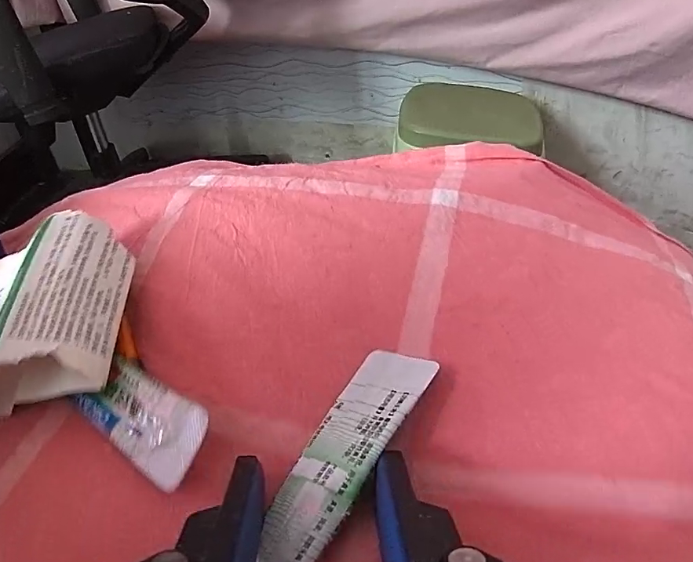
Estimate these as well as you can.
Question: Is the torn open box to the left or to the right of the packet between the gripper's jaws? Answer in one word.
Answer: Left

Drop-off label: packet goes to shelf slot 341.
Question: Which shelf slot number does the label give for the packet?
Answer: The label gives shelf slot 341.

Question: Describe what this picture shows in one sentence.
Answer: A gripper is over a long printed packet on a pinkish-red cloth with pale stripes, with a torn box and another packet to the left, and a black chair and a green object in the background.

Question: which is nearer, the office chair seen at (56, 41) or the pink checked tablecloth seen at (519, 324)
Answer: The pink checked tablecloth

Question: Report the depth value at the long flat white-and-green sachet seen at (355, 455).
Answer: 111 mm

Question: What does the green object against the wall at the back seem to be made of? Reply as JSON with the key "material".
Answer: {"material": "plastic"}

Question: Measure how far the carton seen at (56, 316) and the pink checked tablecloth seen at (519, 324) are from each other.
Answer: 146 mm

